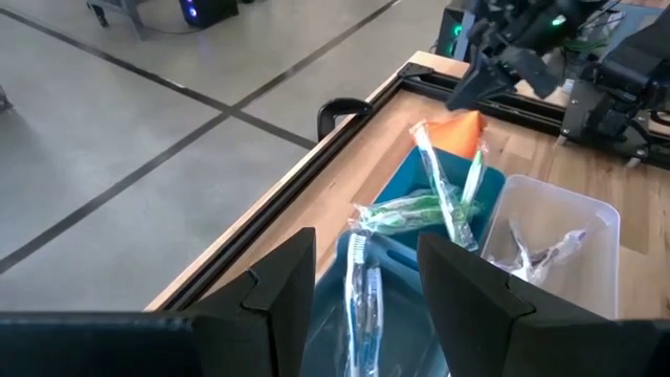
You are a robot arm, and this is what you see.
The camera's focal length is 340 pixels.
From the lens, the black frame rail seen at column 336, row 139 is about 0.573 meters away.
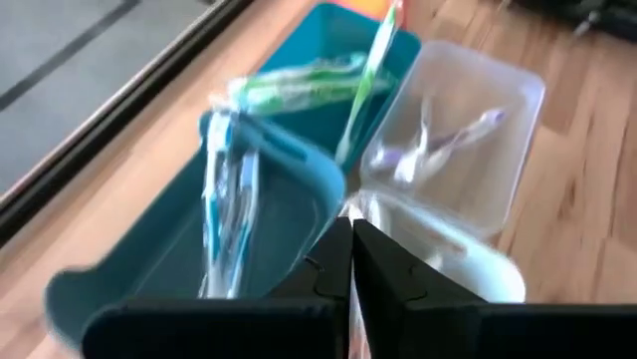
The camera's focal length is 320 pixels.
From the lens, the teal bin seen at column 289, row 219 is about 0.307 meters away.
